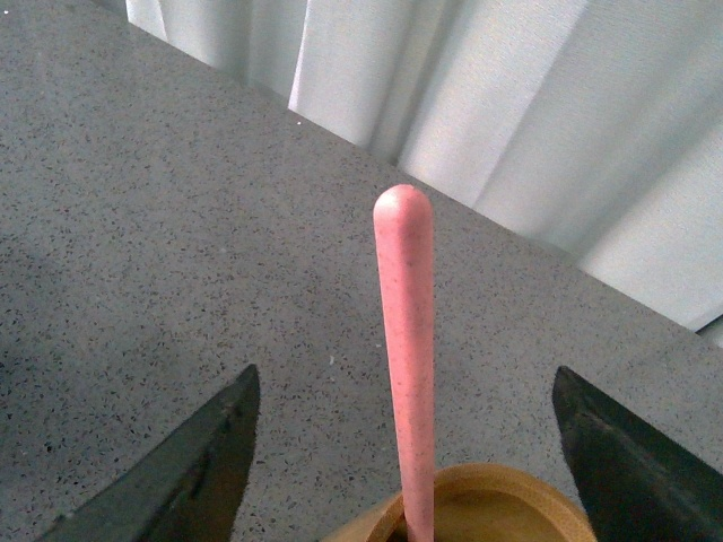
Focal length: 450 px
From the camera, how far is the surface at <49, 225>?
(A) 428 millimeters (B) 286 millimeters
B
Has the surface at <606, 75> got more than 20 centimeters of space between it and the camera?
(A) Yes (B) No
A
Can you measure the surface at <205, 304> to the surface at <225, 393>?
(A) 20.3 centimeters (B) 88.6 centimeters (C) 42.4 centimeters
A
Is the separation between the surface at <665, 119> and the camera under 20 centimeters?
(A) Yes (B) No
B
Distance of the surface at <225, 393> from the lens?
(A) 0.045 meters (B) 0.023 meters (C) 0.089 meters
C
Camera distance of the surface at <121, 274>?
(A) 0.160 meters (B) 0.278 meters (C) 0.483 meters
B
